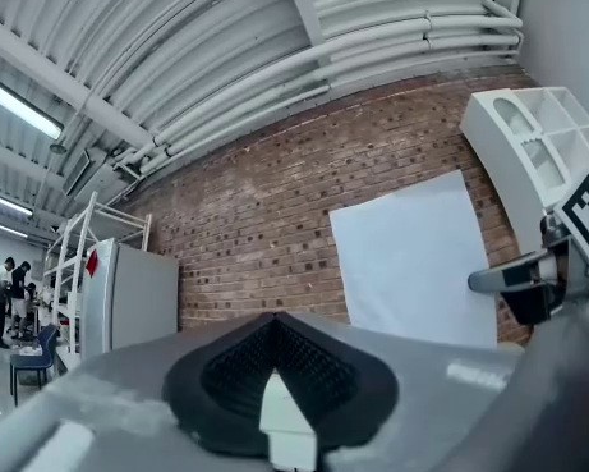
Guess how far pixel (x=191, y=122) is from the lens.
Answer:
Looks like 1222 mm.
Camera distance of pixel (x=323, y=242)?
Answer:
The camera is 1065 mm from pixel (x=323, y=242).
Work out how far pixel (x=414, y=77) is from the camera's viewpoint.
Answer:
The camera is 1088 mm from pixel (x=414, y=77).
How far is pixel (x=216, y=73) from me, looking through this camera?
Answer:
Around 1183 mm.
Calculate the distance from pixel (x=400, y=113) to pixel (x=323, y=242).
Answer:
I get 1005 mm.
